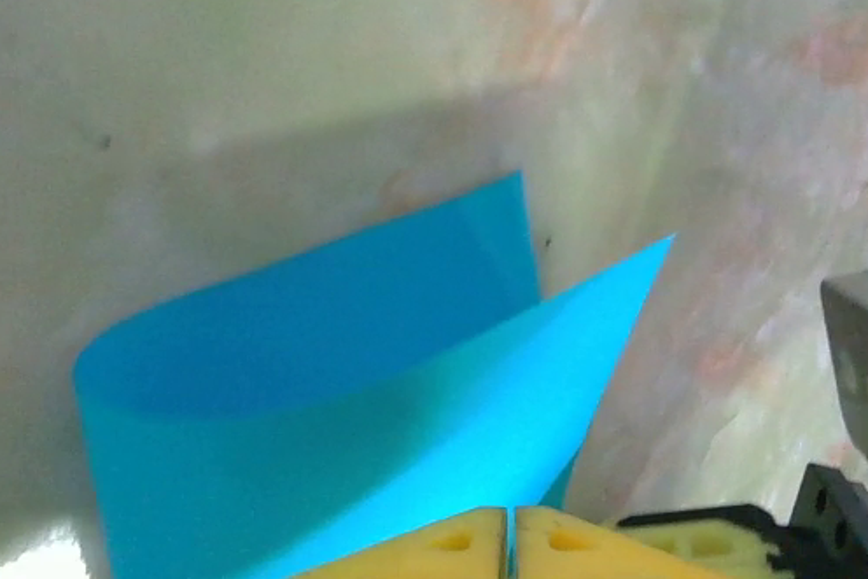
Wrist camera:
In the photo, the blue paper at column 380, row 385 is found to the left of the gripper.
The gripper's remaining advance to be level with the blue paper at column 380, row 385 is 3.2 centimeters.
